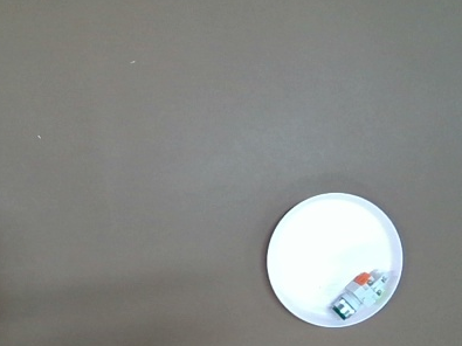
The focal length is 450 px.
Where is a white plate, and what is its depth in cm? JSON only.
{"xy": [332, 237], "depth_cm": 62.7}
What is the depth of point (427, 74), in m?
0.62
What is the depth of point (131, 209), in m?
0.64
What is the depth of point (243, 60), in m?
0.62
